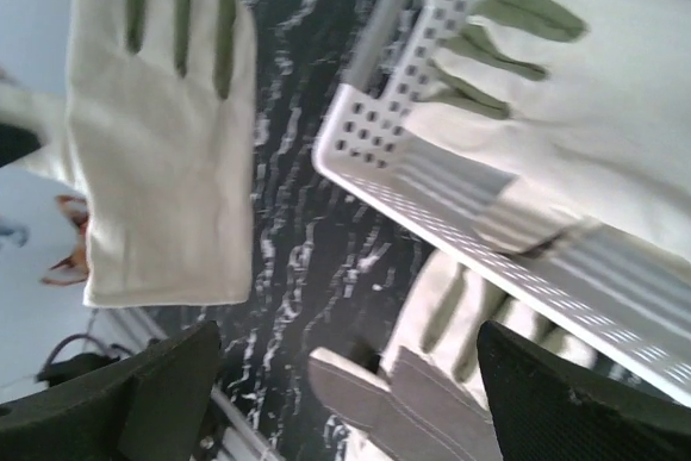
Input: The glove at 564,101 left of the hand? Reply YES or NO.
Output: NO.
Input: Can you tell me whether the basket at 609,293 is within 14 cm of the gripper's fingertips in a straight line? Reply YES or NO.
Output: NO.
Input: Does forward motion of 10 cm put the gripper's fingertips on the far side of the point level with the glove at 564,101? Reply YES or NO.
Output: NO.
